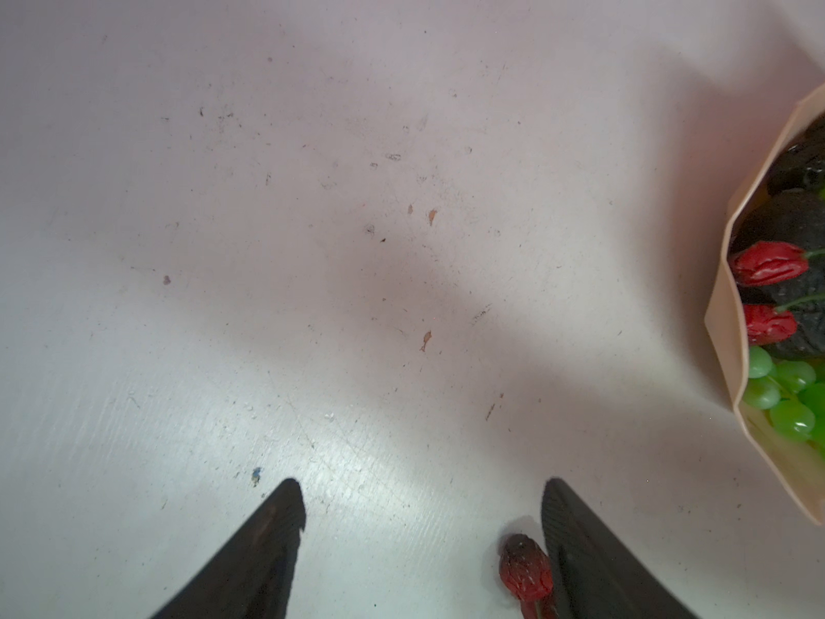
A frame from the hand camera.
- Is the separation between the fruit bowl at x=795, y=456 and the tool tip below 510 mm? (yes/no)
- yes
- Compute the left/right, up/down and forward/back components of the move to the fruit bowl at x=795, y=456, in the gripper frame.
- right 229 mm, down 83 mm and forward 85 mm
